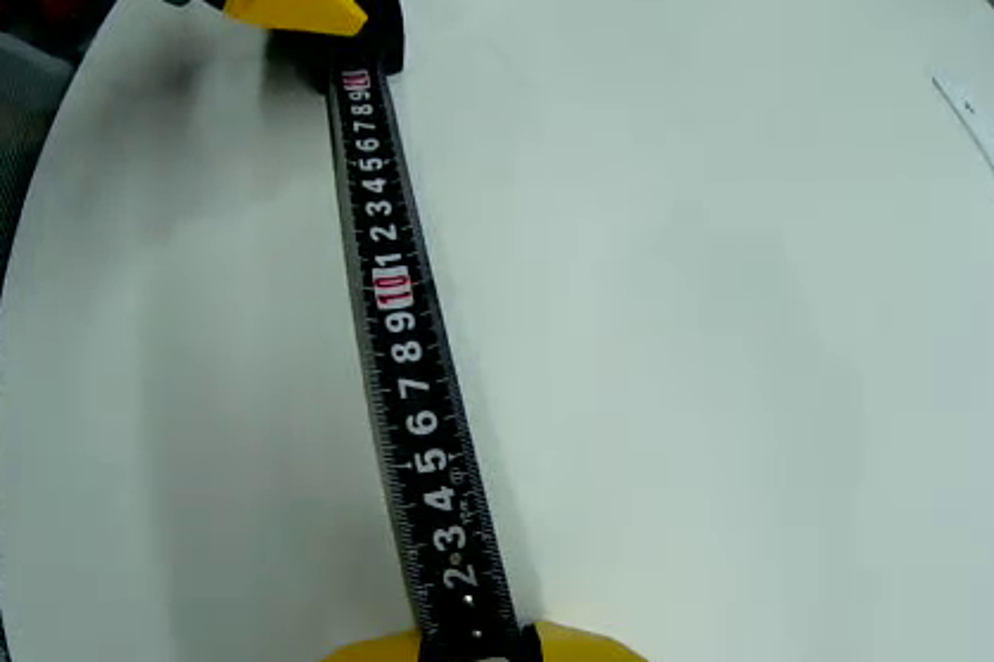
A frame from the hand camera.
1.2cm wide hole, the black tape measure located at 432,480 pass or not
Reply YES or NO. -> NO.
